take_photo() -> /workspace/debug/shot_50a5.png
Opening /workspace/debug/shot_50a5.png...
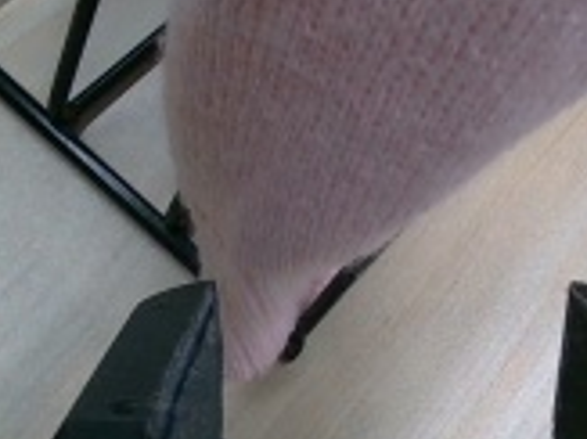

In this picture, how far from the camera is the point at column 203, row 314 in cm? The depth is 9.1 cm.
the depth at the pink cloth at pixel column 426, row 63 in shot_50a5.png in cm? I'd estimate 7.2 cm.
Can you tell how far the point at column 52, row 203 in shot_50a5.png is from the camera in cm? That's 15.7 cm.
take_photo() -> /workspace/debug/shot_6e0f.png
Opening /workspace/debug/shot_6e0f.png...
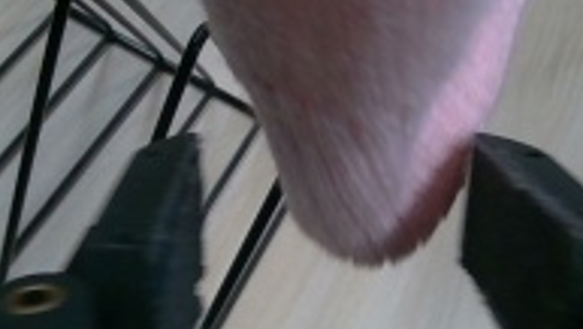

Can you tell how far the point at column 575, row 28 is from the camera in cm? Maybe 42.4 cm.
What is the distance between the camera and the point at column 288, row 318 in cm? 30.2 cm or so.
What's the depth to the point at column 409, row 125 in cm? Close to 9.6 cm.
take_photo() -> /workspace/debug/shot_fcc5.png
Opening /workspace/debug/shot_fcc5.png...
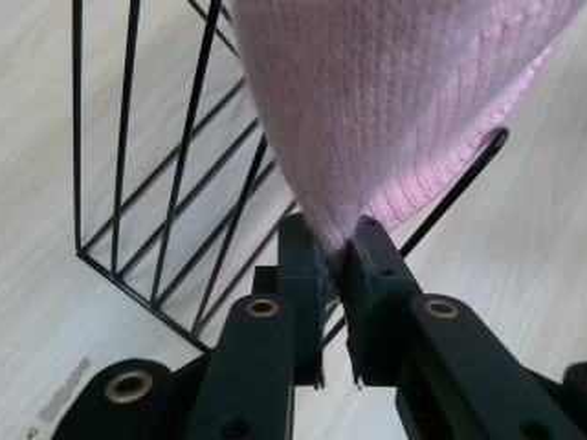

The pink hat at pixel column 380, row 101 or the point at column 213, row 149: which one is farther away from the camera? It's the point at column 213, row 149.
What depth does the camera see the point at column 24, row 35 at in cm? Somewhere near 31.9 cm.
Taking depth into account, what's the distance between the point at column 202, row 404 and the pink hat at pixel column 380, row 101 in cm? I'd say 5.4 cm.
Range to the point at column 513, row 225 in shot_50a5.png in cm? Somewhere near 17.1 cm.
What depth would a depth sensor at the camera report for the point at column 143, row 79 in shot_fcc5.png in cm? The point at column 143, row 79 in shot_fcc5.png sits about 31.6 cm away.
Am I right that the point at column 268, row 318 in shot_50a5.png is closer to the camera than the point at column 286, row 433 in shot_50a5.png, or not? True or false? True
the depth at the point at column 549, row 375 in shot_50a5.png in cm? About 16.1 cm.
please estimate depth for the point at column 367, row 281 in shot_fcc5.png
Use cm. Somewhere near 7.9 cm.
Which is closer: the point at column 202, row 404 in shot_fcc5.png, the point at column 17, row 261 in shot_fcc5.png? The point at column 202, row 404 in shot_fcc5.png is in front.
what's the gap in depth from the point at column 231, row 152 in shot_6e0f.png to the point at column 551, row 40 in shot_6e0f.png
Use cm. My estimate is 8.1 cm.
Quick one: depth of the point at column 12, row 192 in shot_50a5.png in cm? It's about 15.6 cm away.
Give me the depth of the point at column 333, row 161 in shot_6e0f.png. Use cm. About 9.7 cm.
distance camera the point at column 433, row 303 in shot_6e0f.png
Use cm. Roughly 32.0 cm.
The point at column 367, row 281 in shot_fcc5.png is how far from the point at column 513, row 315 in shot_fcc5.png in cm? My estimate is 25.0 cm.
